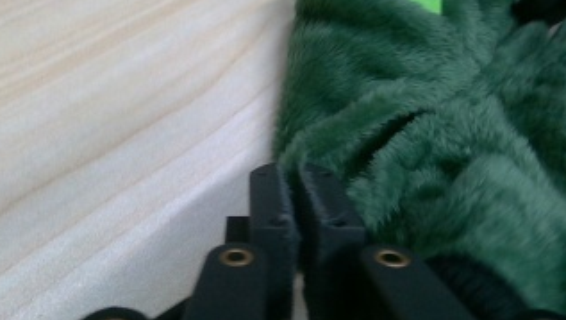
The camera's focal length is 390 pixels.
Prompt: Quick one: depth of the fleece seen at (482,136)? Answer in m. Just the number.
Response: 0.101

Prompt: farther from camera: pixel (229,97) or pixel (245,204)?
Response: pixel (229,97)

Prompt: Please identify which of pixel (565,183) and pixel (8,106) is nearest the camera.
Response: pixel (565,183)

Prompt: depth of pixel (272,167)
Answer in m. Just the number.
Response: 0.099

